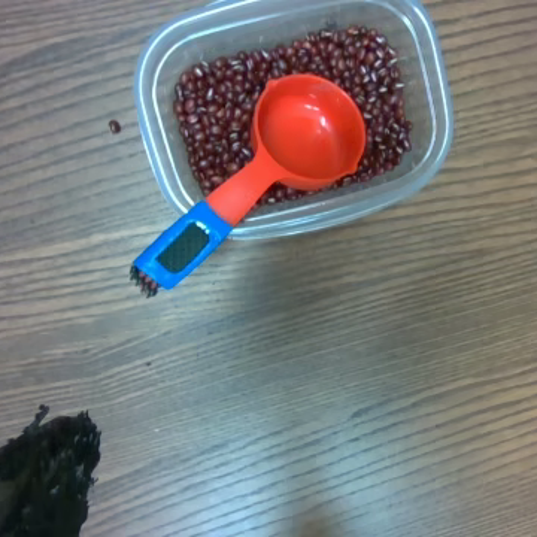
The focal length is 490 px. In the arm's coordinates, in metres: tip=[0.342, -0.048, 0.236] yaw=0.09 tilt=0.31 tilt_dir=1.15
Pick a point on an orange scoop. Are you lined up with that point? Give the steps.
Orange scoop: at (308, 132)
Where the gripper would land: (283, 261)
Gap right in the image ≈ 0.013 m
Gap up in the image ≈ 0.080 m
Image right, in the arm's axes = (cos(yaw), sin(yaw)) = (cos(0.09), sin(0.09)) = (0.996, 0.090)
Image up, in the arm's axes = (-sin(yaw), cos(yaw)) = (-0.090, 0.996)
Move = gap right · image right + gap up · image up = 0.013 · (0.996, 0.090) + 0.080 · (-0.090, 0.996) = (0.006, 0.081) m
New position = tip + move = (0.342, -0.048) + (0.006, 0.081) = (0.348, 0.033) m
Distance to move = √(0.006² + 0.081²) = 0.081 m
Lined up (within 0.02 m)? 0.081 ≥ 0.02, so no
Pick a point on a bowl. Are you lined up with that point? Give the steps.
Bowl: at (231, 27)
Where the gripper would land: (283, 261)
Gap right in the image ≈ -0.026 m
Gap up in the image ≈ 0.131 m
Image right, in the arm's axes = (cos(yaw), sin(yaw)) = (cos(0.09), sin(0.09)) = (0.996, 0.090)
Image up, in the arm's axes = (-sin(yaw), cos(yaw)) = (-0.090, 0.996)
Move = gap right · image right + gap up · image up = -0.026 · (0.996, 0.090) + 0.131 · (-0.090, 0.996) = (-0.038, 0.128) m
New position = tip + move = (0.342, -0.048) + (-0.038, 0.128) = (0.304, 0.080) m
Distance to move = √((-0.038)² + 0.128²) = 0.134 m
Lined up (within 0.02 m)? 0.134 ≥ 0.02, so no
